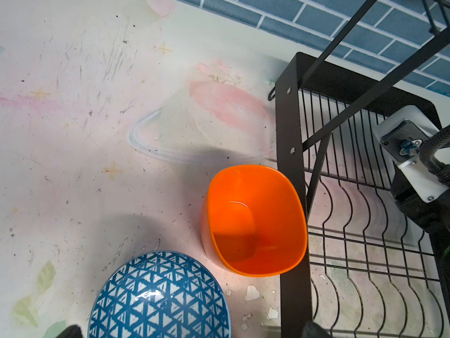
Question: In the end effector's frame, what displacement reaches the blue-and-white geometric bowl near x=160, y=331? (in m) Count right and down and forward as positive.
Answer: [-0.032, 0.124, 0.083]

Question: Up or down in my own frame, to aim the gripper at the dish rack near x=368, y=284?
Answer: down

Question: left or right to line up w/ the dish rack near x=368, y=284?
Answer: right

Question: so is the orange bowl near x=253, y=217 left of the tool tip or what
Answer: no

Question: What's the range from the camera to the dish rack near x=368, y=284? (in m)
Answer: 0.325

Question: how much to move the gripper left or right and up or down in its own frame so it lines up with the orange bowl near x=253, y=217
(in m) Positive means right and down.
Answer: [0.088, 0.078]

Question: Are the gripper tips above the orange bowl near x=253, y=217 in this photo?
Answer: no

